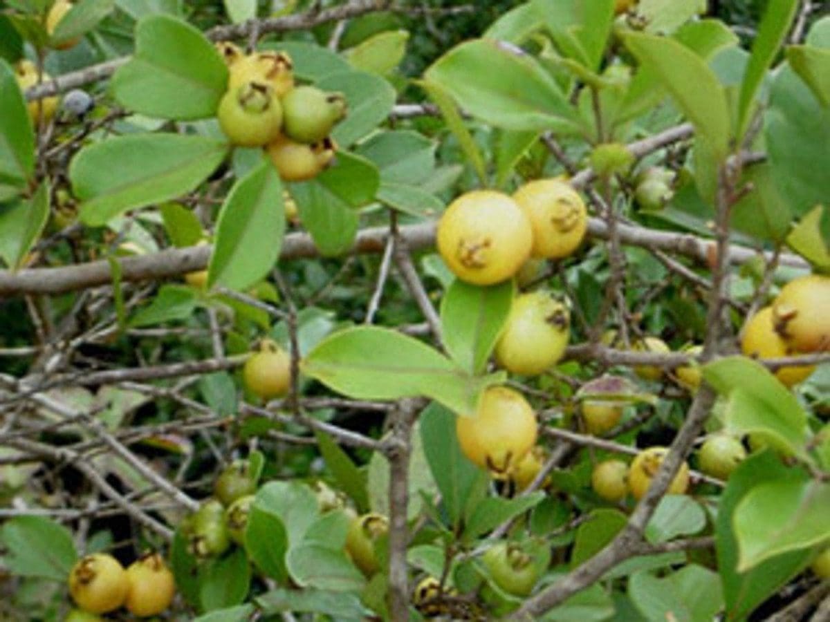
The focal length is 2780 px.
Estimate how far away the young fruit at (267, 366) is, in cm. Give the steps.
Edges: (267, 338), (267, 400)
Real span ≈ 2.7 cm
Span in pixels = 400 - 338 = 62 px
Depth = focal length · real span / span in pixels = 2780 · 2.7 / 62 = 121.1 cm
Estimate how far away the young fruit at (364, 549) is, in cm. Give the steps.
Edges: (377, 513), (365, 575)
Real span ≈ 2.4 cm
Span in pixels = √((377 - 365)² + (575 - 513)²) = 63 px
Depth = focal length · real span / span in pixels = 2780 · 2.4 / 63 = 105.9 cm
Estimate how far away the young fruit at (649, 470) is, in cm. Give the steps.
Edges: (627, 473), (689, 473)
Real span ≈ 2.3 cm
Span in pixels = 689 - 627 = 62 px
Depth = focal length · real span / span in pixels = 2780 · 2.3 / 62 = 103.1 cm
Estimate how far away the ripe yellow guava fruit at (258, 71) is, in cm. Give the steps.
Edges: (229, 67), (294, 78)
Real span ≈ 2.1 cm
Span in pixels = √((294 - 229)² + (78 - 67)²) = 66 px
Depth = focal length · real span / span in pixels = 2780 · 2.1 / 66 = 88.5 cm
